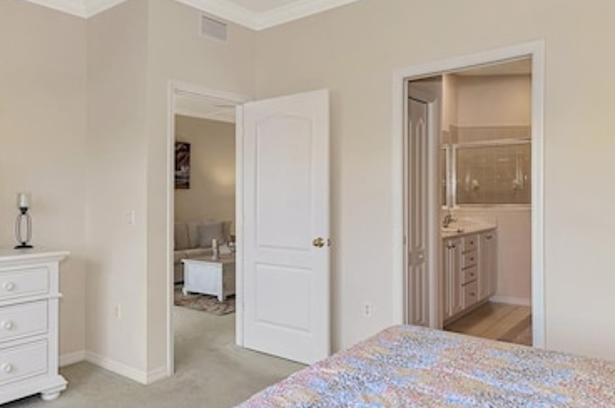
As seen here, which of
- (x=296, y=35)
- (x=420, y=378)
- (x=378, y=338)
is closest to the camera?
(x=420, y=378)

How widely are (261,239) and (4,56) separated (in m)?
2.35

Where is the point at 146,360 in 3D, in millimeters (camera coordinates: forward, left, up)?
(3202, 1119, -1075)

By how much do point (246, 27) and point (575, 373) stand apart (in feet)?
10.9

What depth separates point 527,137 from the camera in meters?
6.37

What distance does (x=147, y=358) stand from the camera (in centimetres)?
321

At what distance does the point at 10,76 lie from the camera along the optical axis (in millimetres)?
3142

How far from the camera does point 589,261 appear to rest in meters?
2.86

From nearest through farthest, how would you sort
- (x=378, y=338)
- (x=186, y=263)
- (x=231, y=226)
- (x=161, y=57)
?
1. (x=378, y=338)
2. (x=161, y=57)
3. (x=186, y=263)
4. (x=231, y=226)

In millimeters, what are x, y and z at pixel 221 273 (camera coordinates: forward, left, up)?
(5650, 1046, -820)

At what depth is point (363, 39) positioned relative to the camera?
11.9 ft

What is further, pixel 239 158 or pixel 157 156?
pixel 239 158

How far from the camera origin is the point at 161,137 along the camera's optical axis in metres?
3.31

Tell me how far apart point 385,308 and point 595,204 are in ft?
4.62

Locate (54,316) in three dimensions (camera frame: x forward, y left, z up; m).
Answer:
(2.90, 1.63, -0.73)

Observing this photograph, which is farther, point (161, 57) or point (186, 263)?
point (186, 263)

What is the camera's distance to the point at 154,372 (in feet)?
10.7

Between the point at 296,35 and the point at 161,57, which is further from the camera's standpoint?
the point at 296,35

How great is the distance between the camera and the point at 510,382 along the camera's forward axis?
66.3 inches

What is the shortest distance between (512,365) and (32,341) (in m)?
2.60

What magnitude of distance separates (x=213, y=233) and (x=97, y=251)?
393 cm

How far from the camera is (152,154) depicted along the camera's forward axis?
3.25 metres

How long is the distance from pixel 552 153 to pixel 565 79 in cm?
40
